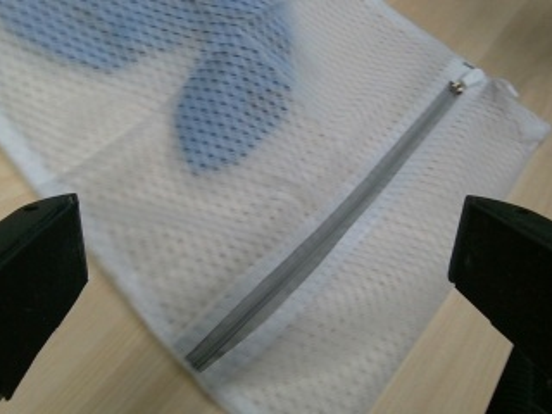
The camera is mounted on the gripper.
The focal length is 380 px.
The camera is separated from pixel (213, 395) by 16.5 centimetres.
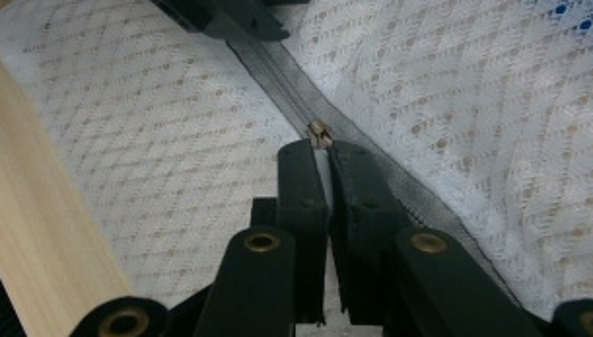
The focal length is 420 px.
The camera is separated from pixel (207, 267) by 12.2 centimetres.
